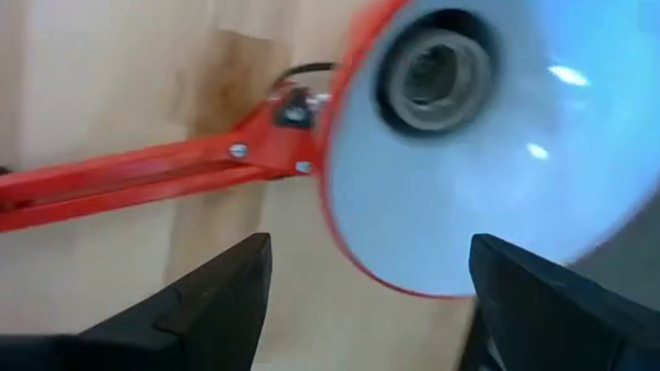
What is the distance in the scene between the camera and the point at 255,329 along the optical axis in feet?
0.30

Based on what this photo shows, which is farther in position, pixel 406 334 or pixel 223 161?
pixel 406 334

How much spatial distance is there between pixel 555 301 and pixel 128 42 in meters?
0.21

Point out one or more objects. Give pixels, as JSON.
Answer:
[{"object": "empty socket", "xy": [437, 71]}]

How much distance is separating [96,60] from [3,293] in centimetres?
12.6

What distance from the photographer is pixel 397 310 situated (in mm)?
258

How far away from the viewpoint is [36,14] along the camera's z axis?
0.19 m

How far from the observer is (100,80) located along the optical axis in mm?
200

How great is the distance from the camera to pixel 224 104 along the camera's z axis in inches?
8.53

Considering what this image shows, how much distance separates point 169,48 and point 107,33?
29mm

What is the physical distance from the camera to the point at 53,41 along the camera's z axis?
0.19m

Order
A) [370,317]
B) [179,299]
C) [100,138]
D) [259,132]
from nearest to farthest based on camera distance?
[179,299] → [259,132] → [100,138] → [370,317]

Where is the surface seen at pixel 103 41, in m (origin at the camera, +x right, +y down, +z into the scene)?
(-0.110, -0.070, 0.198)

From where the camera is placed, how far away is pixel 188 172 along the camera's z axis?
177 millimetres

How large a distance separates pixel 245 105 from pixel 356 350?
16.3 centimetres

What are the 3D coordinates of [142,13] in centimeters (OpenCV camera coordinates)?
(-9.2, -8.5, 20.1)

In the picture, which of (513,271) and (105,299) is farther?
(105,299)

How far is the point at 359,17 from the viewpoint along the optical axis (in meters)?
0.22
